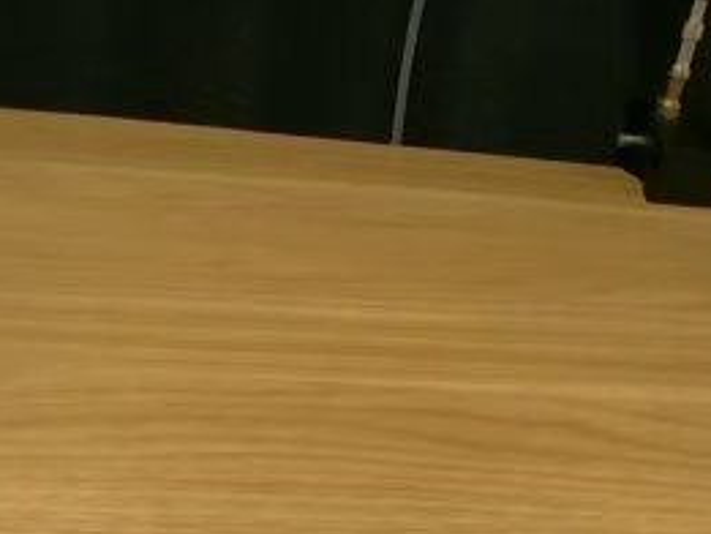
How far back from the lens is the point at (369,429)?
about 38.1 centimeters
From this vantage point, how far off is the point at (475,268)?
about 50.2 centimeters
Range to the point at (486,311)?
about 46.8 centimeters
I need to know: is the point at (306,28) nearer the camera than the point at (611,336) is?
no
